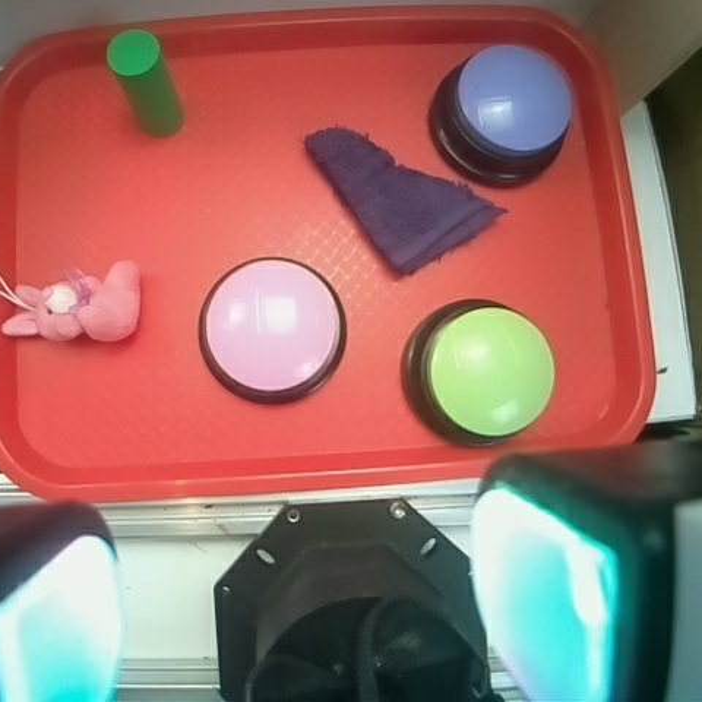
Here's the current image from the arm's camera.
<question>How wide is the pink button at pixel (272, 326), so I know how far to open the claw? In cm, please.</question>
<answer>7.6 cm</answer>
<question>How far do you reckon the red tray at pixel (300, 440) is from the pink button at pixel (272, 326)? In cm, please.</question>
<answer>7.0 cm</answer>
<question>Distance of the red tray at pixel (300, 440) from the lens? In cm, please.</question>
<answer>28.3 cm</answer>
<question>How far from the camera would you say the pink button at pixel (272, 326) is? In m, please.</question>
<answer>0.261 m</answer>
